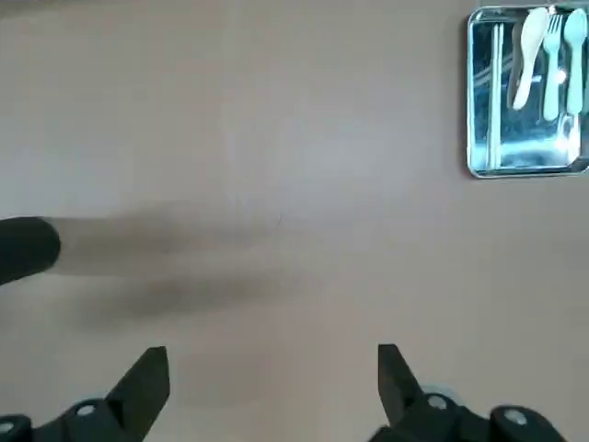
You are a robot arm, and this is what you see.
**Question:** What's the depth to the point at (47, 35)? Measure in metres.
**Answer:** The camera is 0.554m from the point at (47, 35).

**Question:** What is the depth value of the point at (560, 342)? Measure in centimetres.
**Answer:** That's 61.5cm.

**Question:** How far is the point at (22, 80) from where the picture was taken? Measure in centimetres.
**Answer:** It's roughly 56.0cm from the lens.

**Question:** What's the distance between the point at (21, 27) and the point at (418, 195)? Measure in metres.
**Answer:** Estimated: 0.681m.

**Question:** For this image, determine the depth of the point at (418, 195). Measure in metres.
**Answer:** Close to 0.588m.

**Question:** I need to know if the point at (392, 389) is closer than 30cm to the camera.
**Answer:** Yes.

